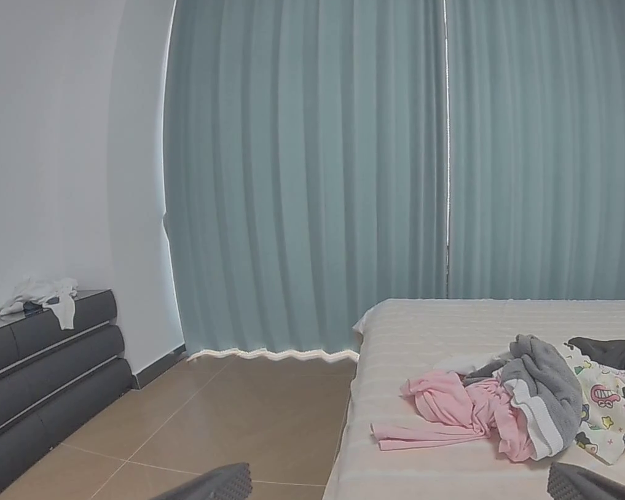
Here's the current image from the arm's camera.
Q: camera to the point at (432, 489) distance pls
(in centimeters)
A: About 32.4 cm.
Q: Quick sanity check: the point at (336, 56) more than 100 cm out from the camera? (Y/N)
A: Y.
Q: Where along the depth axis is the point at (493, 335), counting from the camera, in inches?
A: About 34.1 in.
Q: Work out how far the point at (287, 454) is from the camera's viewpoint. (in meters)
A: About 1.008 m.
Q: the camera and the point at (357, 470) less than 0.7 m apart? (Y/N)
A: Y.
